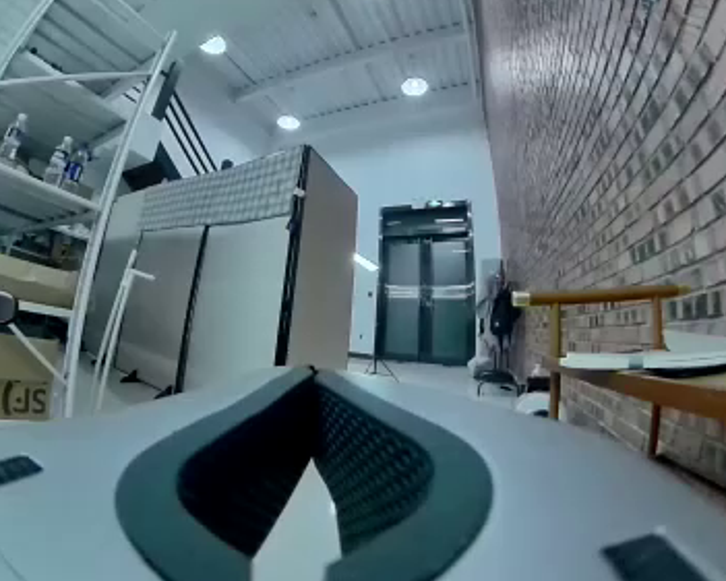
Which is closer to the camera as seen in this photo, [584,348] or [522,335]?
[584,348]

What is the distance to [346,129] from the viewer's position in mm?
7253

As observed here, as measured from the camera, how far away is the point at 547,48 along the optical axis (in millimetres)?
1222

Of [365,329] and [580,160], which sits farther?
[365,329]

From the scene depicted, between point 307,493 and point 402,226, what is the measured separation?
232.50 inches

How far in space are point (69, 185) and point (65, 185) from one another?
17 mm

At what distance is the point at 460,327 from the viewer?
6039 mm

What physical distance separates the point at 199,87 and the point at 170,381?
228.99 inches

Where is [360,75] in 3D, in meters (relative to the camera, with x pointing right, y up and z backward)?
(0.078, 4.553, -5.670)

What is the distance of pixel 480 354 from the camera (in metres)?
5.284

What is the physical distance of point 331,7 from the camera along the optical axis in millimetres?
3975

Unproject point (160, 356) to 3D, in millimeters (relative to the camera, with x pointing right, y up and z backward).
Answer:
(-1518, -575, -2140)

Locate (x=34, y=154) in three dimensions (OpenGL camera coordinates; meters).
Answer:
(-2.008, 0.721, -1.157)

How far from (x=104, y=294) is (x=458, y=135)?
6909mm

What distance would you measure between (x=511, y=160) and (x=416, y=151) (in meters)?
3.687

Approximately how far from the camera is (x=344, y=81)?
5864 millimetres

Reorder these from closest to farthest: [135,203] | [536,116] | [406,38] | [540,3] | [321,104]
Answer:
[540,3] < [536,116] < [135,203] < [406,38] < [321,104]

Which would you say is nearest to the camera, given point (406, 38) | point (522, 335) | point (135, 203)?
point (135, 203)

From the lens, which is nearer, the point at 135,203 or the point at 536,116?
the point at 536,116

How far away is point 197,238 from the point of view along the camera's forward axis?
2.186 metres

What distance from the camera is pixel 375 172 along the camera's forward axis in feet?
22.279

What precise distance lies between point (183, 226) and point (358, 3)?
4909 millimetres

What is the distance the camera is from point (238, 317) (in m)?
1.883
